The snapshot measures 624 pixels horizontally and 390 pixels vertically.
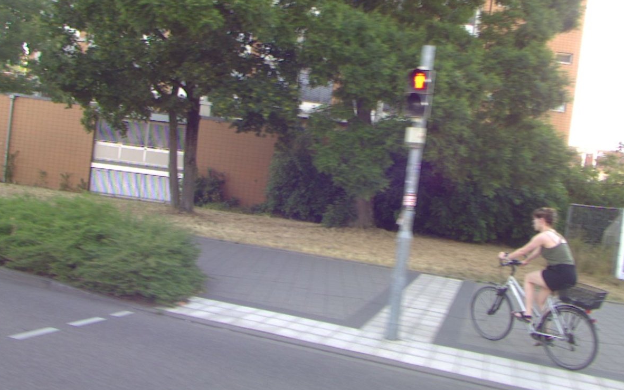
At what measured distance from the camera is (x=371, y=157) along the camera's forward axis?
44.5 feet

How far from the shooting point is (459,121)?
12.7 metres

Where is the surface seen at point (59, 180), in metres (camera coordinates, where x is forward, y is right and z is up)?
(29.41, -14.04, 0.77)

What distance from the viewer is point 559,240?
5862 mm

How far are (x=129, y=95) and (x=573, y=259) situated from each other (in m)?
14.0

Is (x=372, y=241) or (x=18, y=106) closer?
(x=372, y=241)

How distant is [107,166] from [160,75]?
14.8 meters

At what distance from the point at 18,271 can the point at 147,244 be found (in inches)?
85.8

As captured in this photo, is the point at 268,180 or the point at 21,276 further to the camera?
the point at 268,180

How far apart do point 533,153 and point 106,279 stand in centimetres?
1227

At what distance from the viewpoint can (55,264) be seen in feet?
23.5

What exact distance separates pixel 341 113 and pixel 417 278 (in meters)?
4.57

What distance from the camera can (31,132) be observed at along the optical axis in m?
29.6

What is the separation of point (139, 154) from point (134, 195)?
2176 millimetres

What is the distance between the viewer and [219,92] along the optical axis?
12578 millimetres

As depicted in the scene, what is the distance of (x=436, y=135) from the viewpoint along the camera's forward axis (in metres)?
13.0

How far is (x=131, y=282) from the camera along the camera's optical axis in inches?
266

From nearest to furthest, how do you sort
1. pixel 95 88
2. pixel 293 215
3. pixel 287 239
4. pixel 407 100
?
pixel 407 100 → pixel 287 239 → pixel 95 88 → pixel 293 215

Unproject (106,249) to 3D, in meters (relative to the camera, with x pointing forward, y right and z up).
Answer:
(7.28, -2.85, -0.74)

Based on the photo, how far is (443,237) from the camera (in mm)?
22894

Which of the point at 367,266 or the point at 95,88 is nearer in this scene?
the point at 367,266

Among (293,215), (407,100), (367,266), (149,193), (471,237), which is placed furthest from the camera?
(149,193)

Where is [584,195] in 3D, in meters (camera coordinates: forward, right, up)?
(23.06, 12.20, -0.04)
